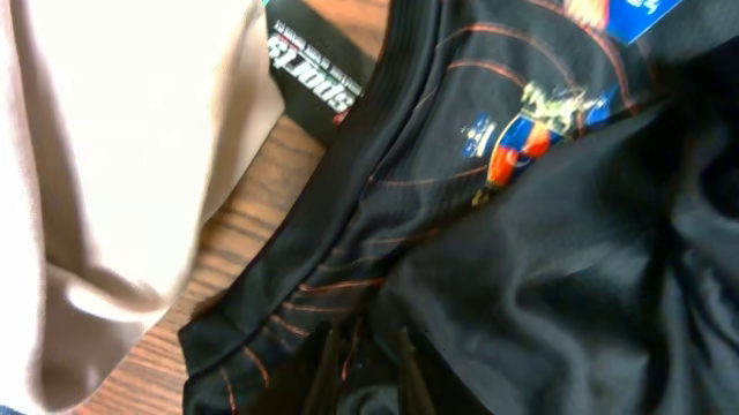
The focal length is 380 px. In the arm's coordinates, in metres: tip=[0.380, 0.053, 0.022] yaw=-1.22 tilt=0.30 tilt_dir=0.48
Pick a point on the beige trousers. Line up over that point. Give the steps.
Beige trousers: at (142, 102)
Spot straight below the gripper: (371, 305)
Gap right in the picture ≈ -0.048 m
Gap up in the picture ≈ 0.057 m
Picture right, in the arm's axes = (cos(yaw), sin(yaw)) = (cos(-1.22), sin(-1.22)) = (0.344, -0.939)
Picture up, in the arm's axes = (-sin(yaw), cos(yaw)) = (0.939, 0.344)
Move = gap right × picture right + gap up × picture up = -0.048 × (0.344, -0.939) + 0.057 × (0.939, 0.344) = (0.037, 0.065) m
Target = tip + move = (0.380, 0.053) + (0.037, 0.065) = (0.417, 0.118) m
Distance to move = √(0.037² + 0.065²) = 0.075 m
Lined up before moving (within 0.02 m)? 0.075 ≥ 0.02, so no
